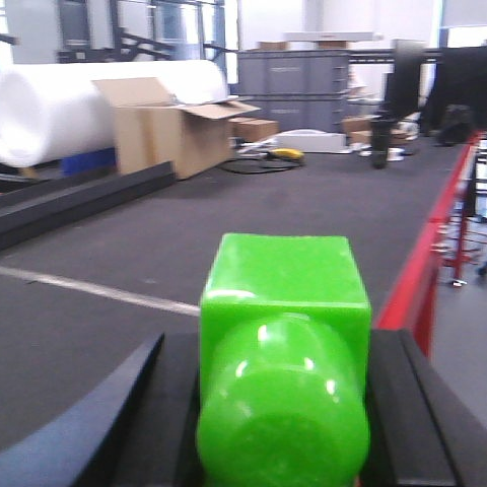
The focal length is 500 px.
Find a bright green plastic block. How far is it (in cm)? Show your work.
Location: (286, 319)
Edge pixels: (201, 360), (366, 362)
Size in pixels = sqrt((366 - 201)**2 + (362 - 360)**2) = 165 px
Real size ~ 3.1 cm
Depth = focal length * real size / size in pixels = 500 * 3.1 / 165 = 9.4 cm
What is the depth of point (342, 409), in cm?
8.3
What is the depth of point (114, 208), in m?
1.458
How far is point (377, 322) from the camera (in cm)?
77.9
